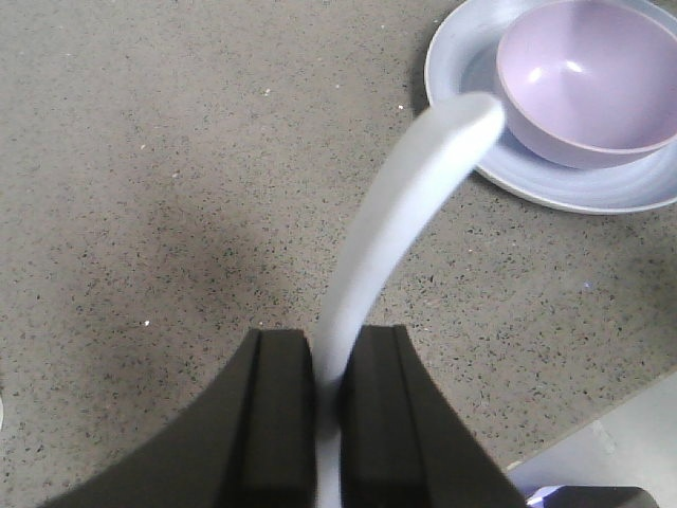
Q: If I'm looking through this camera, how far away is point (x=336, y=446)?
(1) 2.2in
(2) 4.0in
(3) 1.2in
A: (2) 4.0in
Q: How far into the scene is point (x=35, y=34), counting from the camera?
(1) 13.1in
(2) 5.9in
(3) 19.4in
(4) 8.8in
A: (3) 19.4in
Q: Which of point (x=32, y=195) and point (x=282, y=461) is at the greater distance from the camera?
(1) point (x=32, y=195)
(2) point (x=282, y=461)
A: (1) point (x=32, y=195)
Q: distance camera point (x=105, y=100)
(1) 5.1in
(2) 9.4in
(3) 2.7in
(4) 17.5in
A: (4) 17.5in
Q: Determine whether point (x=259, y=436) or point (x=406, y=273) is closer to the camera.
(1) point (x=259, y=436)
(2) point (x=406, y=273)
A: (1) point (x=259, y=436)
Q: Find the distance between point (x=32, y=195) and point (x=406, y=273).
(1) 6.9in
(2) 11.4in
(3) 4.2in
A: (2) 11.4in
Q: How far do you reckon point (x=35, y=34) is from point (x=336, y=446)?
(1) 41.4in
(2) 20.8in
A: (2) 20.8in
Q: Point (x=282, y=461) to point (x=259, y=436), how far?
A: 0.3in.
